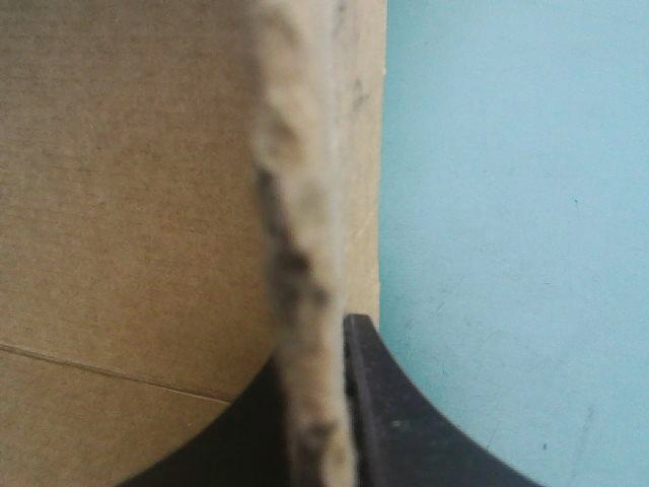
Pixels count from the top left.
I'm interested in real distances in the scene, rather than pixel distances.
- How far from point <529, 373> is point <398, 133>?
- 0.204m.
- How far are point <520, 288> and point <423, 261> from each other?
- 0.071m.
- I'd like the distance from the camera to point <398, 133>.
- 0.410m.
- What's the spatial distance between point <587, 292> and point <617, 215>?
- 0.062m.
